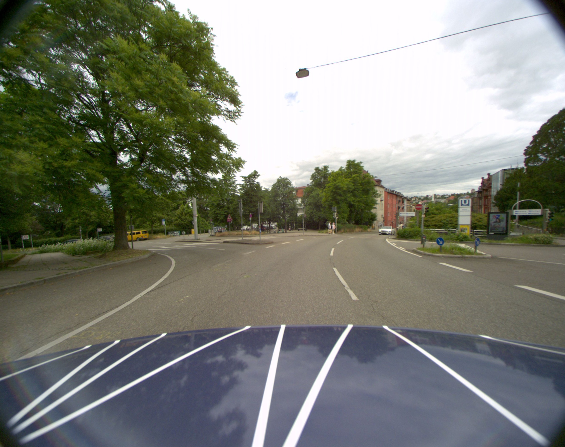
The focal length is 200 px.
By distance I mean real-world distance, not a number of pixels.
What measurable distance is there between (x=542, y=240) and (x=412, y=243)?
861 centimetres

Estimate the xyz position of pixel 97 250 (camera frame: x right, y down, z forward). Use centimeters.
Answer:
(-1393, 181, 1482)

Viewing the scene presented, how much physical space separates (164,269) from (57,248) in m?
31.0

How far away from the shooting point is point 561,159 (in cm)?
3047

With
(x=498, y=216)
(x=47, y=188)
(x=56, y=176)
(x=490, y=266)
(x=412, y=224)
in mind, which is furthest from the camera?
(x=412, y=224)

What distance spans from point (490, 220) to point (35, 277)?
28.1m

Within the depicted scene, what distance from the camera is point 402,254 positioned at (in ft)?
34.7

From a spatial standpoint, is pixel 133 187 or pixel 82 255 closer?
pixel 133 187

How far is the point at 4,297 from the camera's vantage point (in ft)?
15.0

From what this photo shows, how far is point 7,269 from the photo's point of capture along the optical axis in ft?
27.9

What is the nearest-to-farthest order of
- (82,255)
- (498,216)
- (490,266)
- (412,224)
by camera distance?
1. (490,266)
2. (82,255)
3. (498,216)
4. (412,224)

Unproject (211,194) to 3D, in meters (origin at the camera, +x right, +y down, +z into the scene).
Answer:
(-3.97, -1.70, 10.91)

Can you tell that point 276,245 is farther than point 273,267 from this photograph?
Yes

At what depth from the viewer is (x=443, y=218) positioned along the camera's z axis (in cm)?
2231

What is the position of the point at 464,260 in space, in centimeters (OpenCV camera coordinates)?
(820, 155, 898)

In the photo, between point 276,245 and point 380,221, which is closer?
point 276,245

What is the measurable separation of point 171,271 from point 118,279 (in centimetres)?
149

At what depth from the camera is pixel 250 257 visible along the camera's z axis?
10099mm

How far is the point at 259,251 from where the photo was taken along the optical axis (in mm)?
12121

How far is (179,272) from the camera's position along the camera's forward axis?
6965 millimetres

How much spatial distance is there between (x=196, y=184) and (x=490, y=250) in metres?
17.8

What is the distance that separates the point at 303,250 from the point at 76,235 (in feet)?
186

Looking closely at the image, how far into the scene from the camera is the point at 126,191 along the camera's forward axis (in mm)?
7921
